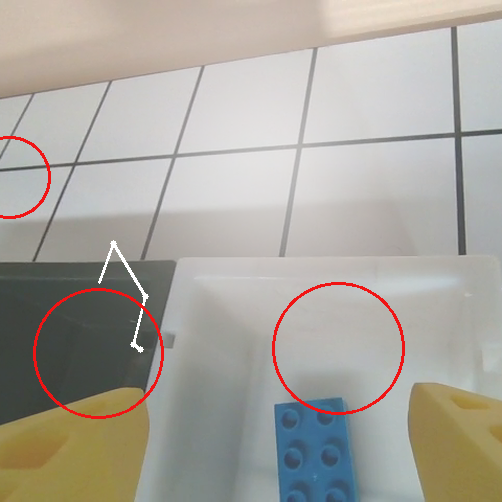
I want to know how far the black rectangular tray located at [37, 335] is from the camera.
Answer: 23.4 cm
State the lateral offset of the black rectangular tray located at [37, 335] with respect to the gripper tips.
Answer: left by 13.3 cm
